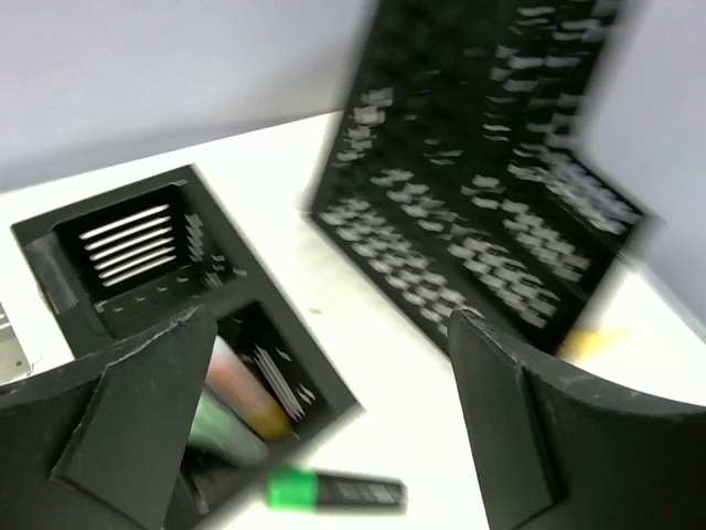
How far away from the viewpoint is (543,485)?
7.9 cm

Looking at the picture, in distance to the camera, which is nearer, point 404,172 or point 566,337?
point 404,172

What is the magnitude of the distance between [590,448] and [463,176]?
276 mm

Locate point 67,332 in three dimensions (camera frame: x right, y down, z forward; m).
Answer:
(-0.137, 0.031, 0.212)

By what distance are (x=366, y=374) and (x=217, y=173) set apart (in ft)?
0.813

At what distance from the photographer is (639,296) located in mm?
508

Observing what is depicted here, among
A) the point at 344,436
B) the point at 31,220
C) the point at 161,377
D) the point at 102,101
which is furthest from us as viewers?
the point at 102,101

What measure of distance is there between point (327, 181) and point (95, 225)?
191 millimetres

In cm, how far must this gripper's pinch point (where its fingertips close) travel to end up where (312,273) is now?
26.4

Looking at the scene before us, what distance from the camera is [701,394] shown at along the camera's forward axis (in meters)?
0.460

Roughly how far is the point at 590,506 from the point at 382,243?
1.049 ft

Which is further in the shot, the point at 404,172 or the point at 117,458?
the point at 404,172

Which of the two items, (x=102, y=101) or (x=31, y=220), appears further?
(x=102, y=101)

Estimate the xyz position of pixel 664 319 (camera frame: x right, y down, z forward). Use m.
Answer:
(0.374, 0.059, 0.500)

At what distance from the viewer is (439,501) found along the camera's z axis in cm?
34.1

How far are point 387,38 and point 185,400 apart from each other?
236mm

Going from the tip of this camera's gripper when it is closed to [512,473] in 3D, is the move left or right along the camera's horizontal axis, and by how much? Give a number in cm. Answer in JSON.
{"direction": "right", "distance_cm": 4.2}

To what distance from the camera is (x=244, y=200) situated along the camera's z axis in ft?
1.417

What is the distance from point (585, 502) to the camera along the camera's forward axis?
2.68 inches

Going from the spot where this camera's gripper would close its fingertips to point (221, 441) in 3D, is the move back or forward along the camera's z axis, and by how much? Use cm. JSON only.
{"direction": "forward", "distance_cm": 8.1}

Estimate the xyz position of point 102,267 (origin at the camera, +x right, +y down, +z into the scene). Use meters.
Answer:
(-0.161, -0.001, 0.286)

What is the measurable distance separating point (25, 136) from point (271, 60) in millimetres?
230

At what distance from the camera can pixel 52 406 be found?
0.231ft

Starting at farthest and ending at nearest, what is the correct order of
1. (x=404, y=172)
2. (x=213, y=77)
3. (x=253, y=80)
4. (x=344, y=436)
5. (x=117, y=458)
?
1. (x=253, y=80)
2. (x=213, y=77)
3. (x=344, y=436)
4. (x=404, y=172)
5. (x=117, y=458)

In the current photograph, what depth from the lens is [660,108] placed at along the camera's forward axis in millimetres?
504

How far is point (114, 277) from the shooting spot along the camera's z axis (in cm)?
30.3

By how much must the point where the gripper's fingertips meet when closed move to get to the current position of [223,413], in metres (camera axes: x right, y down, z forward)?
(-0.060, 0.060, 0.082)
